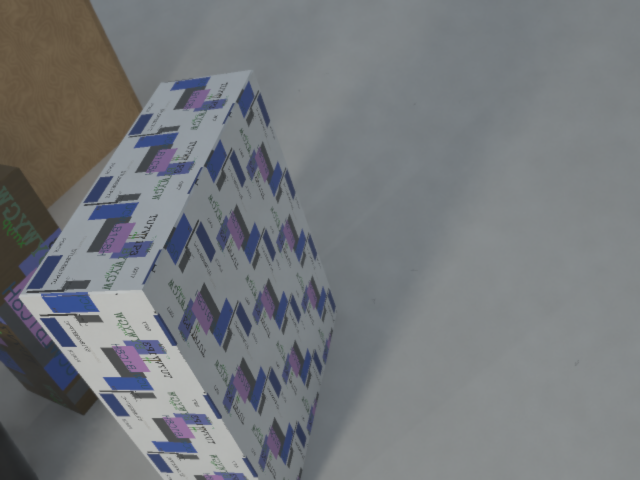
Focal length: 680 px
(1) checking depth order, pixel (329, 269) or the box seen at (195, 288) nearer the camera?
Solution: The box seen at (195, 288).
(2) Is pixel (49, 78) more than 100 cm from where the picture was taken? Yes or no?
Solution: No.
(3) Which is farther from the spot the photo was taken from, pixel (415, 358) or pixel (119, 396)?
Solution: Pixel (415, 358).
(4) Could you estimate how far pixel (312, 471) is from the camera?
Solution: 43.5 cm.
